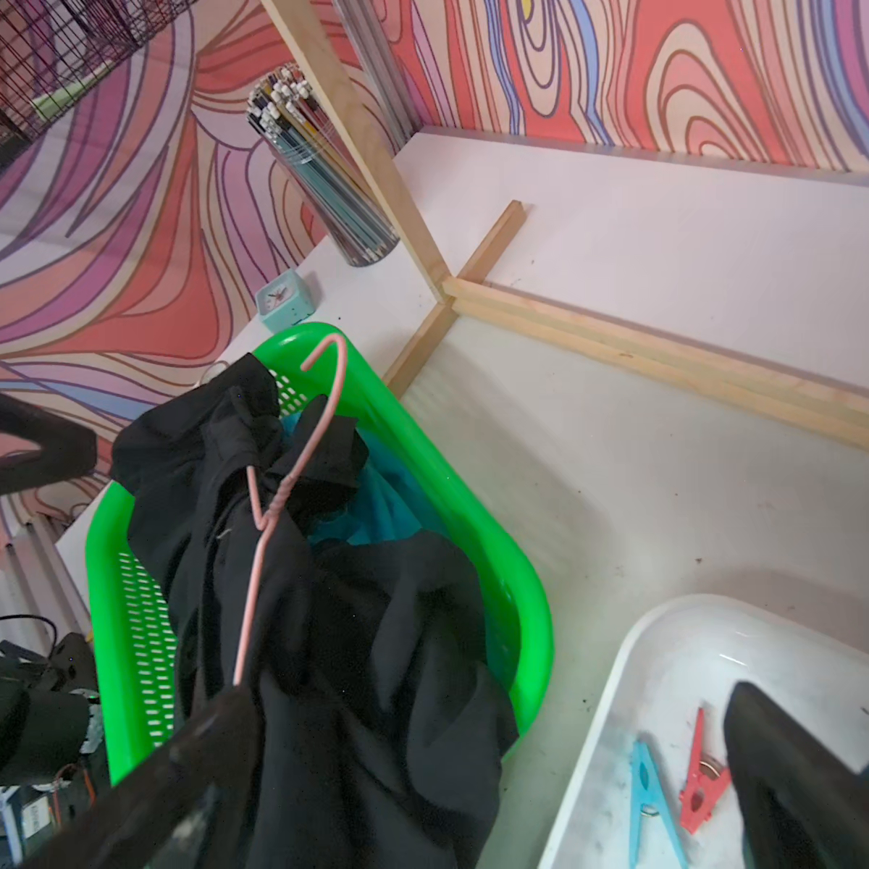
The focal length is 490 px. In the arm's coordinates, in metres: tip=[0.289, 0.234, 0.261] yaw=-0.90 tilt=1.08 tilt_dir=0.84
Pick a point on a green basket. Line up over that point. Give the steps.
Green basket: pixel (136, 644)
Going straight down, the gripper lands at: (623, 760)
Error right in the picture ≈ -0.329 m
Error up in the picture ≈ 0.065 m
Picture right, in the arm's axes = (cos(yaw), sin(yaw)) = (cos(-0.90), sin(-0.90)) = (0.622, -0.783)
Picture up, in the arm's axes = (-sin(yaw), cos(yaw)) = (0.783, 0.622)
Move = error right * picture right + error up * picture up = -0.329 * (0.622, -0.783) + 0.065 * (0.783, 0.622) = (-0.154, 0.298) m
Target = tip + move = (0.289, 0.234) + (-0.154, 0.298) = (0.135, 0.532) m
Length of the move = sqrt((-0.154)^2 + 0.298^2) = 0.335 m
Lined up already (within 0.02 m)? 0.335 >= 0.02, so no
